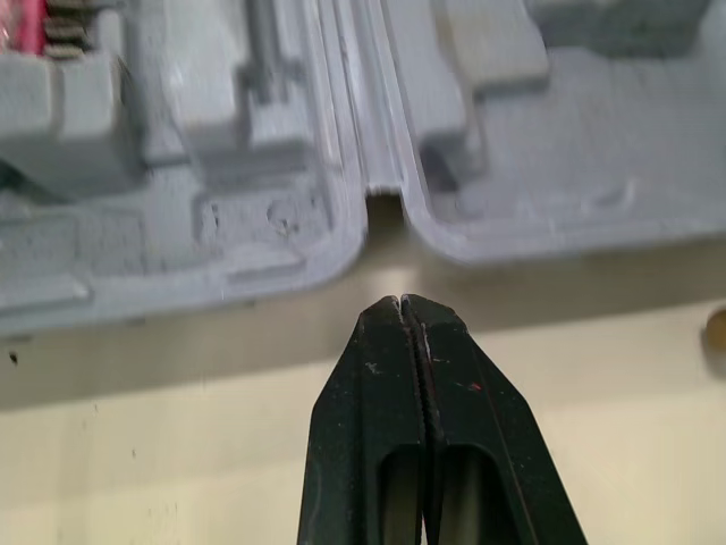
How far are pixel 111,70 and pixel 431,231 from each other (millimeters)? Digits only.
79
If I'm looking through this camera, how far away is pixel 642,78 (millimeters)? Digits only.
116
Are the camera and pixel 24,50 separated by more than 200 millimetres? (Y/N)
N.
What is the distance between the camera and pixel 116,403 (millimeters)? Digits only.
99
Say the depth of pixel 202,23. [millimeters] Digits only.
103
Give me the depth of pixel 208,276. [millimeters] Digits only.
85
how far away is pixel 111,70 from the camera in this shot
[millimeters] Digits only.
97
